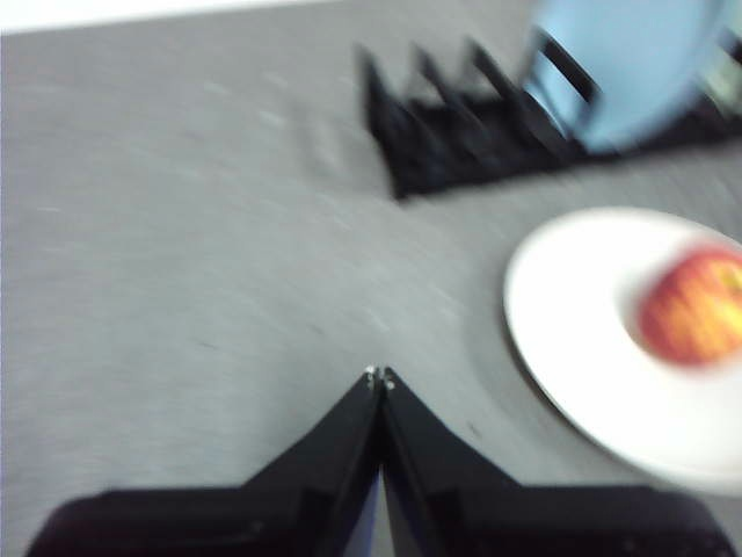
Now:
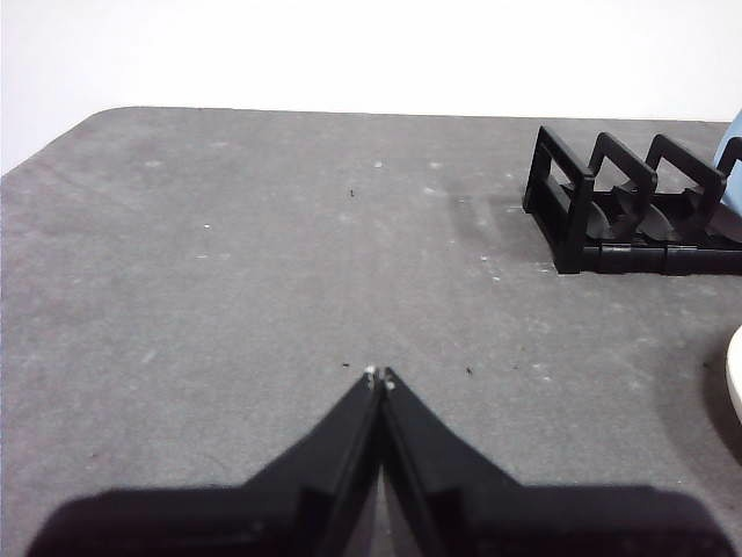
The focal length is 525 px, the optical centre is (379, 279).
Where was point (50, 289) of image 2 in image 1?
out of view
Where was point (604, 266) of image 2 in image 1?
[428, 187]
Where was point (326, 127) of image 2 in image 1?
[152, 44]
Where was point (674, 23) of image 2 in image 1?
out of view
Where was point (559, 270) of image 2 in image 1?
[392, 199]
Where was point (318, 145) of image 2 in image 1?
[147, 75]
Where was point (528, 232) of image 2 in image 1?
[366, 158]
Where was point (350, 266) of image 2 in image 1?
[202, 237]
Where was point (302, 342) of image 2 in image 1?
[168, 335]
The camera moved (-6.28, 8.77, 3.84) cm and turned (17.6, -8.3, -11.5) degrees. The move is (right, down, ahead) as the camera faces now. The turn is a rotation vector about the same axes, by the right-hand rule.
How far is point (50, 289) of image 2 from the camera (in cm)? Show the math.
In image 1: out of view, so can't triangulate
Depth ~ 36.0 cm
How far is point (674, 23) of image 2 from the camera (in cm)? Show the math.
In image 1: out of view, so can't triangulate
Depth ~ 70.3 cm
